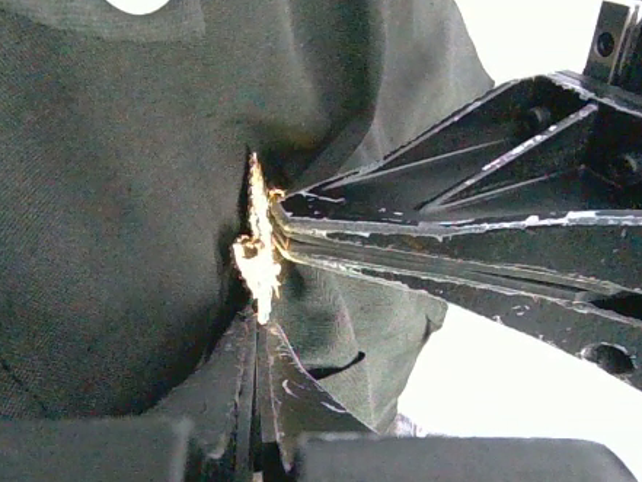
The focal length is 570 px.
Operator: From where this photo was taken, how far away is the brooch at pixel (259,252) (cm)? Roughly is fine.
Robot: 14 cm
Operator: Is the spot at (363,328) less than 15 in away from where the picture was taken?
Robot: yes
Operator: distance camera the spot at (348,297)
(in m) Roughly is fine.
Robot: 0.20 m
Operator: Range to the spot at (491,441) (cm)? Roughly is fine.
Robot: 4 cm
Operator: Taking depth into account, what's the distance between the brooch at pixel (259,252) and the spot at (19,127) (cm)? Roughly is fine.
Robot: 7 cm
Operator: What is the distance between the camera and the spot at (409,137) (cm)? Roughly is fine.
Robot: 25 cm
